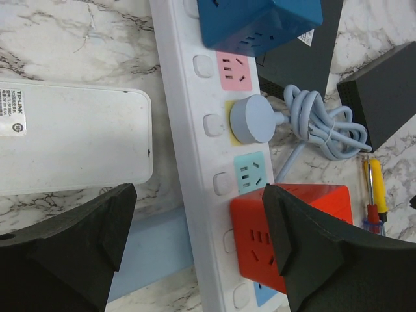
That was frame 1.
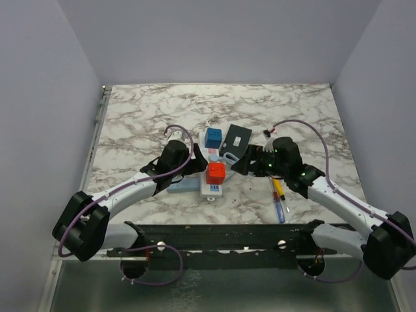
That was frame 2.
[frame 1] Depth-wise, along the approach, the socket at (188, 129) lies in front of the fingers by 4.4 centimeters.
